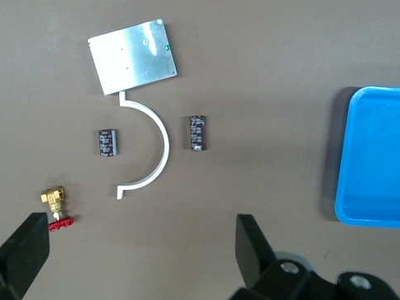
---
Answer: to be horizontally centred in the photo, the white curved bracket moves right.
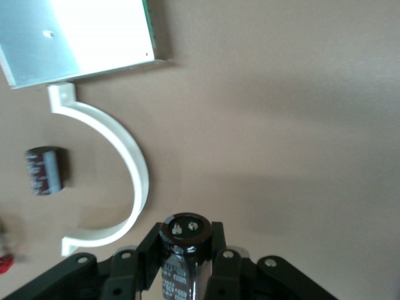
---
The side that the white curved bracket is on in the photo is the left.
